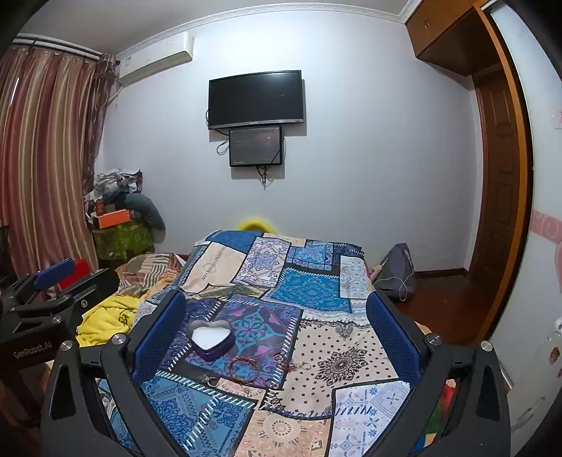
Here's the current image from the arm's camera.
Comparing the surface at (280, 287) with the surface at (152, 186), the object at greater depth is the surface at (152, 186).
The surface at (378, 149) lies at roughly 4.7ft from the camera.
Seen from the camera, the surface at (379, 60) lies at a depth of 3.9ft.
